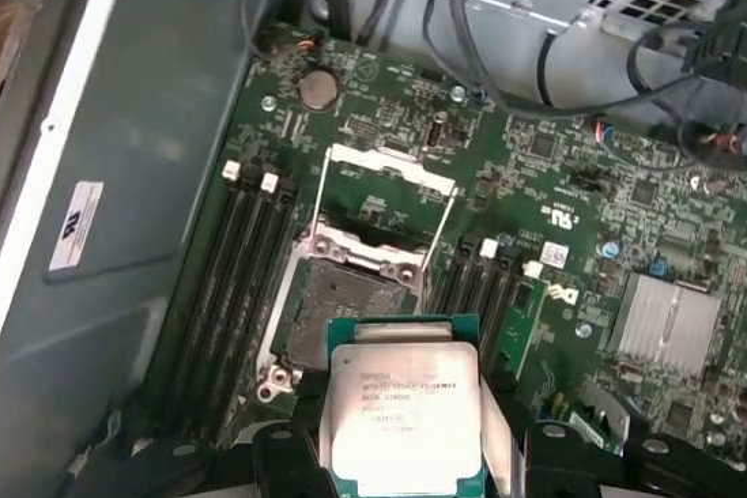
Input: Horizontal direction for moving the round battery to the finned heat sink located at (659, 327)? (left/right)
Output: right
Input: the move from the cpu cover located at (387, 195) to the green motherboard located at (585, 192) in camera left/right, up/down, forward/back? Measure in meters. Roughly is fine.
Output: right 0.11 m; up 0.00 m; back 0.00 m
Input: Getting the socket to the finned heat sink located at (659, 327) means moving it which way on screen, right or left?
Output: right
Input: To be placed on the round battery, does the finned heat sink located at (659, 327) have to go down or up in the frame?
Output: up
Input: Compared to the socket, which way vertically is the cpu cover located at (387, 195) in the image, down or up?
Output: up
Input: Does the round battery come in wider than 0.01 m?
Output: yep
